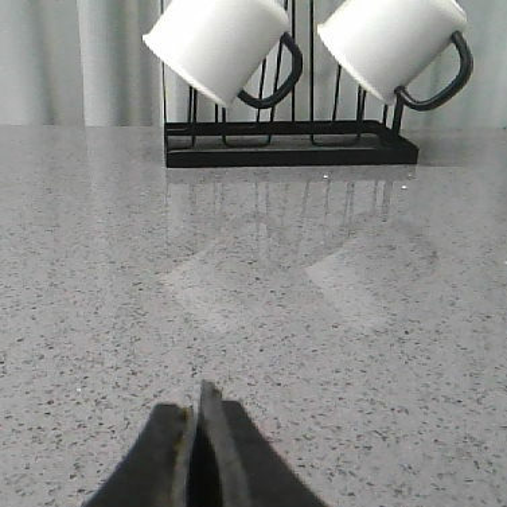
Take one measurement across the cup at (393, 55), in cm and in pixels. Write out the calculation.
Actual span ≈ 11.0 cm
Edge pixels: (334, 55), (471, 55)
Span in pixels = 471 − 334 = 137 px
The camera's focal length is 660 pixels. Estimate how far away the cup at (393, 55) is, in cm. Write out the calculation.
Depth = focal length × actual span ÷ span in pixels = 660 × 11.0 ÷ 137 = 53.0 cm
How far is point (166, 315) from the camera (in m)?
0.334
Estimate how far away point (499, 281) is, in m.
0.373
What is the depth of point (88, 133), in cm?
71.4
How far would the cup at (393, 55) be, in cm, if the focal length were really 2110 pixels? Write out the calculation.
Depth = focal length × actual span ÷ span in pixels = 2110 × 11.0 ÷ 137 = 169.4 cm
